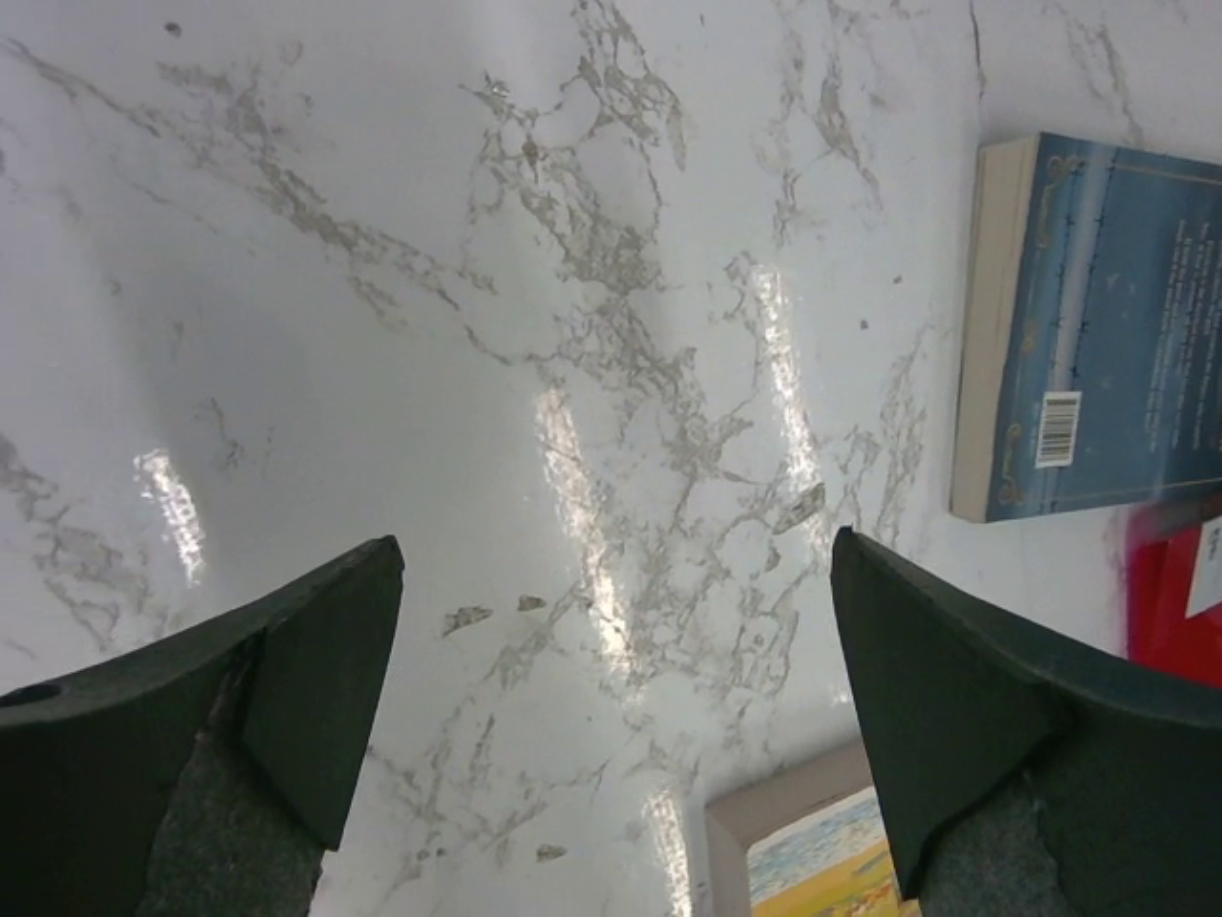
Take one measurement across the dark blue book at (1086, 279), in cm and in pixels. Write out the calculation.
Physical size ~ 14.7 cm
Endpoints: (1086, 142), (1086, 507)
Apparent size = 507 - 142 = 365 px
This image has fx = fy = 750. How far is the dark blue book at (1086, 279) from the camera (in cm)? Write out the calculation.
Distance from the camera = focal length * physical size / apparent size = 750 * 14.7 / 365 = 30.2 cm
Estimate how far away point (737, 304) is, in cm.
25.1
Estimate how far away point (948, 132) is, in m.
0.28
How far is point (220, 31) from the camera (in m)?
0.18
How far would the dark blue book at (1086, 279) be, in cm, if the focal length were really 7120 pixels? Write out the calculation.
Distance from the camera = focal length * physical size / apparent size = 7120 * 14.7 / 365 = 286.8 cm
